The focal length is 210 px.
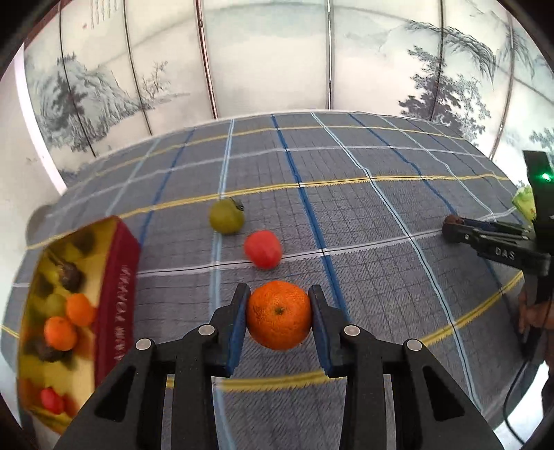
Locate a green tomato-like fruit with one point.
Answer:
(226,216)

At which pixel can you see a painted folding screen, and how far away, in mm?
(270, 55), 614 mm

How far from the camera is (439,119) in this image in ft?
2.193

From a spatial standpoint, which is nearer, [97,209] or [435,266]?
[435,266]

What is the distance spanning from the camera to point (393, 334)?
0.140m

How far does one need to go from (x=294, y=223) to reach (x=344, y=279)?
8.2cm

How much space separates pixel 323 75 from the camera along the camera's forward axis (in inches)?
27.05

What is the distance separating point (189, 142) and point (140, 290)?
353mm

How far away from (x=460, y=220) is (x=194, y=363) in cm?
28.2

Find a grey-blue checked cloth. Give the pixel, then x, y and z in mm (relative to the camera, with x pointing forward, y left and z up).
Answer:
(364, 225), at (220, -95, 11)

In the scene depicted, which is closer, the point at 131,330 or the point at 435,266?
the point at 131,330

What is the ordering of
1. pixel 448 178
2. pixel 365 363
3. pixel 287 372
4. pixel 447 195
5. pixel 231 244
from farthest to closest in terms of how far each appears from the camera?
pixel 448 178 > pixel 447 195 > pixel 231 244 > pixel 287 372 > pixel 365 363

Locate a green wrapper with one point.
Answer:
(525, 204)

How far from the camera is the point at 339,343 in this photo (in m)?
0.070

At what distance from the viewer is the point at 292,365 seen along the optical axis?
133mm

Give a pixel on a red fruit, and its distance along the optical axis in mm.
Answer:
[262, 249], 178 mm

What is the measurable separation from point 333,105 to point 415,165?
0.649m

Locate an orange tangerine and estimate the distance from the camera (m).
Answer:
[279, 314], 0.097 m

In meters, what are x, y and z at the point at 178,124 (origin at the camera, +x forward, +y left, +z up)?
(0.876, 0.496, 0.552)

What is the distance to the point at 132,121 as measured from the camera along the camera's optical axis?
34.29 inches

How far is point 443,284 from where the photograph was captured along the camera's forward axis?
0.162 meters

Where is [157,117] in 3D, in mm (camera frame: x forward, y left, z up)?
(865, 630, 613)

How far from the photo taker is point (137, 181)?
0.324 metres
